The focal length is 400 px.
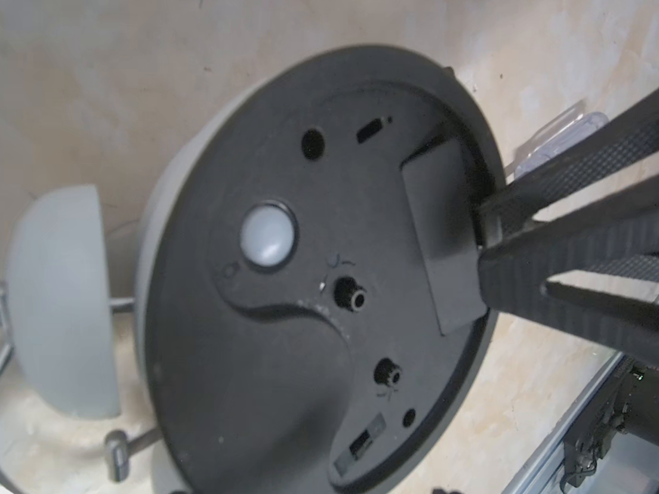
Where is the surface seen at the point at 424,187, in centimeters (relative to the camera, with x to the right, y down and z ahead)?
(2.3, -1.3, 10.1)

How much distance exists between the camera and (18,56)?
88 millimetres

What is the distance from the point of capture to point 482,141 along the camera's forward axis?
108mm

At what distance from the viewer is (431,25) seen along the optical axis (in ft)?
0.541

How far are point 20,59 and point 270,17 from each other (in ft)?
0.221

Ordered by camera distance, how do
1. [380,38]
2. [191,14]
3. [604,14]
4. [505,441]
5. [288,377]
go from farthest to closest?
[505,441] > [604,14] > [380,38] > [191,14] > [288,377]

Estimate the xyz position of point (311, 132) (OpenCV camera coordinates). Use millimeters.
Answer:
(-4, -22, 83)

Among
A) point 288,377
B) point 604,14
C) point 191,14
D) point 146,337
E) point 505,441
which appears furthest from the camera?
point 505,441

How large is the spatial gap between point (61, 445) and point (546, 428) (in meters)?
0.340

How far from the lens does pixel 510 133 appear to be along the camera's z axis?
0.695 ft

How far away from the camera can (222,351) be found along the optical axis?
0.242 feet

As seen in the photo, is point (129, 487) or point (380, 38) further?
point (380, 38)

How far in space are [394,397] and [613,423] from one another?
36.4 centimetres

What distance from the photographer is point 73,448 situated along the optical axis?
0.360 ft

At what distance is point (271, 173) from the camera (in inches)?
3.03

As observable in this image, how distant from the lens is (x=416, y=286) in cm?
10.8

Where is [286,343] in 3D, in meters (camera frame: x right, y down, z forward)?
(-0.009, 0.020, 0.083)

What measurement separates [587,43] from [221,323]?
260 millimetres

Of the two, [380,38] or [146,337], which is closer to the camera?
[146,337]

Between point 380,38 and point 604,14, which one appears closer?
point 380,38

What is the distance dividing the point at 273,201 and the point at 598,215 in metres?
0.066

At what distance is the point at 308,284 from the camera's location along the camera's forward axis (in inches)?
3.43

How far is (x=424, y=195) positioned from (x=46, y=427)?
11.9 cm
